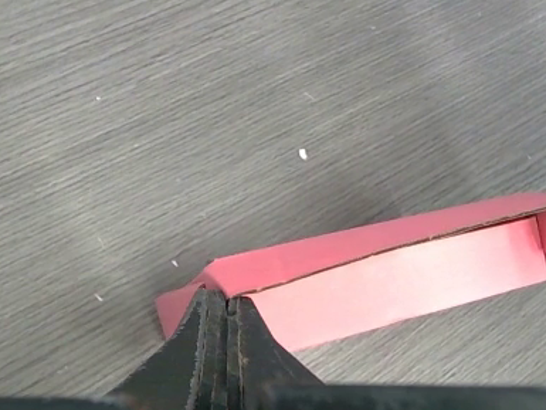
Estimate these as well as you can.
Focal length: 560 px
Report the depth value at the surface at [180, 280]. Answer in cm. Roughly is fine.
approx. 23 centimeters
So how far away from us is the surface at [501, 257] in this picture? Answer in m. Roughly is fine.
approx. 0.19 meters
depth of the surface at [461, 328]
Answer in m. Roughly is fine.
approx. 0.28 meters
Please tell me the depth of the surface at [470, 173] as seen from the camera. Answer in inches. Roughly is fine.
approx. 12 inches
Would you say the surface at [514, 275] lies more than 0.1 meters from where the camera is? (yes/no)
yes
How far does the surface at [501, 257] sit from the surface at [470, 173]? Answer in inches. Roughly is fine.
approx. 5 inches
